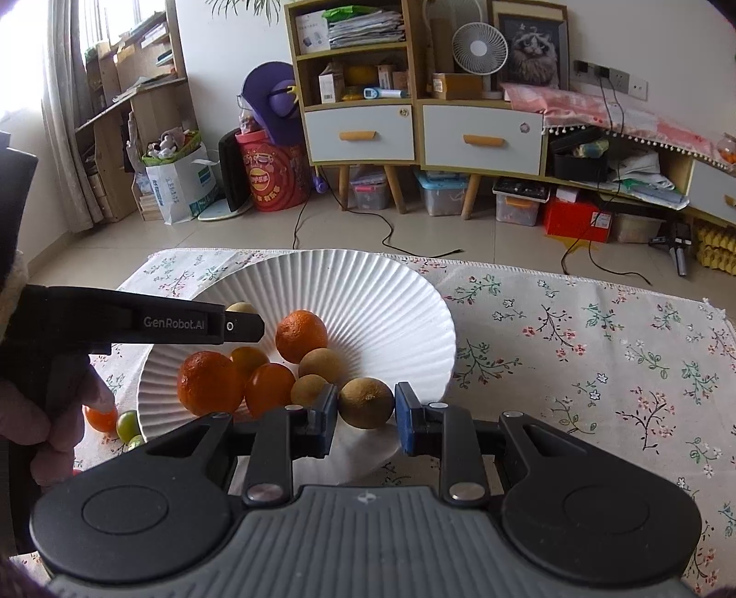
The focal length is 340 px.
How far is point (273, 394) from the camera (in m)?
0.189
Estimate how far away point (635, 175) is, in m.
0.749
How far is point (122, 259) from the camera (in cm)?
125.2
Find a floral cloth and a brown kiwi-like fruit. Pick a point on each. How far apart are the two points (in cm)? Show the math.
Floral cloth: pixel (574, 331), depth ≈ 24.0 cm
Brown kiwi-like fruit: pixel (366, 403), depth ≈ 13.1 cm
Offset across the image ≈ 17.0 cm
Depth offset = 24.0 - 13.1 = 10.9 cm
Distance = sqrt(offset across the image^2 + depth offset^2) = sqrt(17.0^2 + 10.9^2) = 20.2 cm
